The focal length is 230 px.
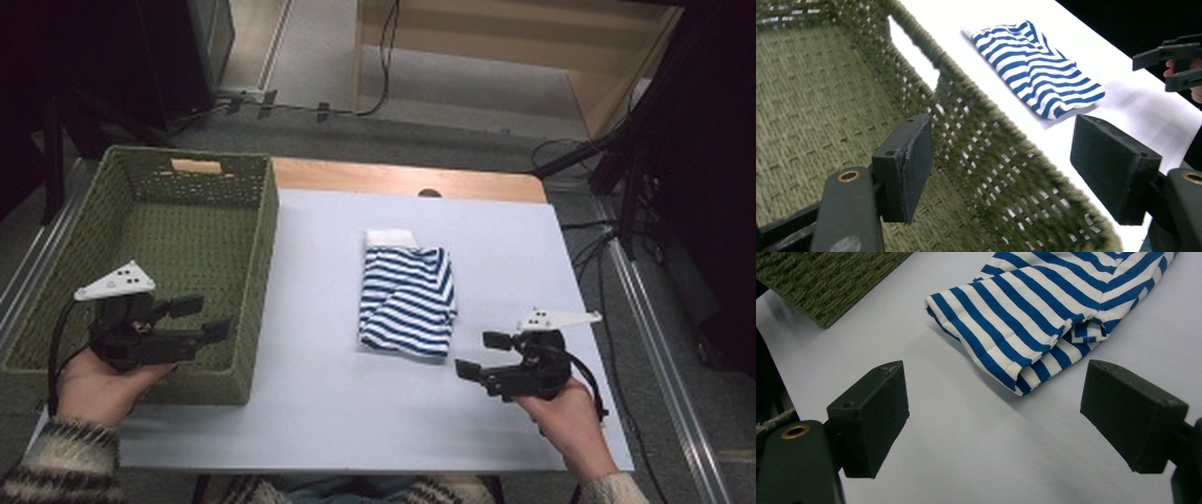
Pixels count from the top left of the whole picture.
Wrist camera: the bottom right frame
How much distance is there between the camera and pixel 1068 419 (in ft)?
0.517

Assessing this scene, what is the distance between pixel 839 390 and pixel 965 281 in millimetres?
190

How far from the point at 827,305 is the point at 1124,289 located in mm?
340

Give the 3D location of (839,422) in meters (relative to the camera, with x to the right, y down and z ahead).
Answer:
(-0.042, 0.013, 0.070)

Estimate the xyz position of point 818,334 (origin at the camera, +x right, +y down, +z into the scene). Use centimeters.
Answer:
(-23.0, -6.4, 32.6)

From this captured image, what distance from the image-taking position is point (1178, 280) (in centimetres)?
18.3

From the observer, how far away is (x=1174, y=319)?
168 millimetres

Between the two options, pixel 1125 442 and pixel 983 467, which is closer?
pixel 1125 442

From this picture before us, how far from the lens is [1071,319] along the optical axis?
0.166 metres

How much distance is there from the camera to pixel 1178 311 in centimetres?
17.0

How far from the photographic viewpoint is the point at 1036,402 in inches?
6.74

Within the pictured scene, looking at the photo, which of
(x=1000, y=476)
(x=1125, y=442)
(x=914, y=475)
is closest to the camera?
(x=1125, y=442)

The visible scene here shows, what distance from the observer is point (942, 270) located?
0.299 meters

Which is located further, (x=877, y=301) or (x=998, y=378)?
(x=877, y=301)

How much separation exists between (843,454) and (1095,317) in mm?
171

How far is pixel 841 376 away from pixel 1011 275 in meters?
0.215

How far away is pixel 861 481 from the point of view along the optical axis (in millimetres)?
186
